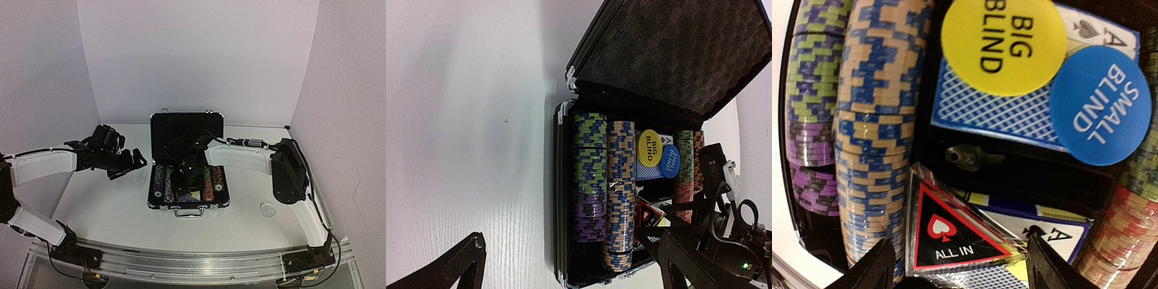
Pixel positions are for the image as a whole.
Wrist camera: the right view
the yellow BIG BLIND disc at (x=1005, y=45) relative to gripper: 0.018 m to the right, 0.090 m up, 0.020 m forward
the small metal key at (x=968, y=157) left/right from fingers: 0.005 m to the right
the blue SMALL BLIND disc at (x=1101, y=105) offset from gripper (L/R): 0.056 m to the right
